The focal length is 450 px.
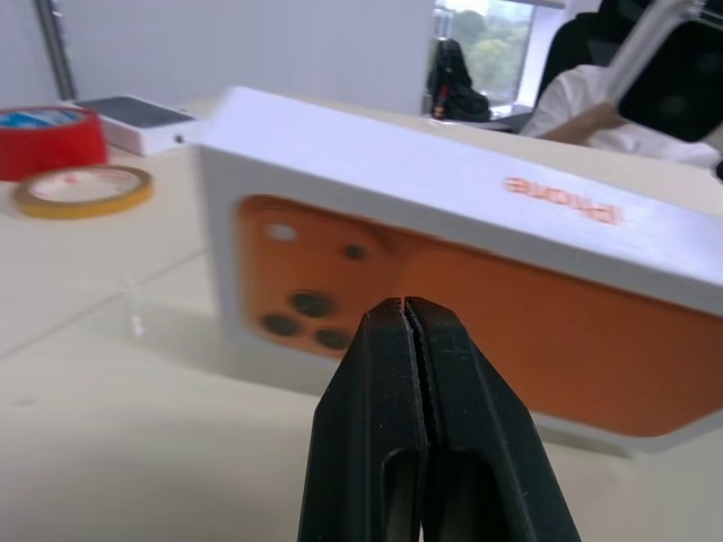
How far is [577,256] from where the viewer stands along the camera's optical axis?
0.373 ft

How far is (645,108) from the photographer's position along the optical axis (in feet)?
0.591

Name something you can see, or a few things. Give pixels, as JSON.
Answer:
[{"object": "seated person", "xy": [588, 102]}, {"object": "window", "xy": [497, 41]}]

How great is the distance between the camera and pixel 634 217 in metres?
0.119

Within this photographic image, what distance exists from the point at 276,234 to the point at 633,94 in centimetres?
15.7

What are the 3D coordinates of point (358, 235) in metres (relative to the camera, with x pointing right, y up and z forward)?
(-0.001, 0.009, 0.119)

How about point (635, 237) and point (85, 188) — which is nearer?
point (635, 237)

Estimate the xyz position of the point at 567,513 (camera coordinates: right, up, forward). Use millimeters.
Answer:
(25, -30, 53)

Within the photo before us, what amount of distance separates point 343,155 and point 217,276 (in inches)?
2.34

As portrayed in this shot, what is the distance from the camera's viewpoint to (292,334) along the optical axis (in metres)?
0.156

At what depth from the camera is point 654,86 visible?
17.4 centimetres

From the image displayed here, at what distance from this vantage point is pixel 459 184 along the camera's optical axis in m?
0.114

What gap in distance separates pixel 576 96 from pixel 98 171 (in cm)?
97.6

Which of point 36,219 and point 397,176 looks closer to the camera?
point 397,176

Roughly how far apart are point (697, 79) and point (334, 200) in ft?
0.507

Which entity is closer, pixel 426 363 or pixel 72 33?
pixel 426 363

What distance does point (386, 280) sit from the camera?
12.9cm

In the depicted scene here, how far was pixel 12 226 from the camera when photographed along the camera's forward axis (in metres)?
0.329
